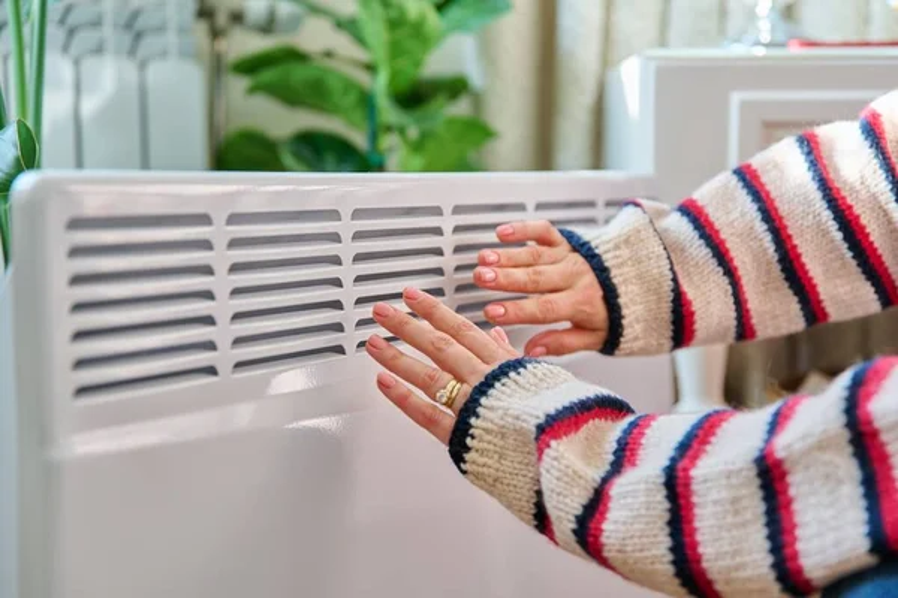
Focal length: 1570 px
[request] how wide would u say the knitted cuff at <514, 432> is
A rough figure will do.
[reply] I'd say 94 millimetres.
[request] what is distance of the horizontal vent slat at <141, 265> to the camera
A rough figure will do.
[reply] It's 986 millimetres away.
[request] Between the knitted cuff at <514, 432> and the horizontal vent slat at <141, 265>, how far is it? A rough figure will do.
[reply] About 261 millimetres.
